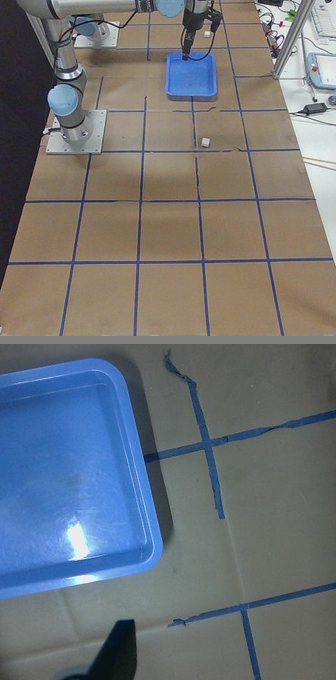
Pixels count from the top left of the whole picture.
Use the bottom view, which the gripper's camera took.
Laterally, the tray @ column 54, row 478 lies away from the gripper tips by 8.6 in to the left.
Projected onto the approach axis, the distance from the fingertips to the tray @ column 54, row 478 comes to 11.6 in.
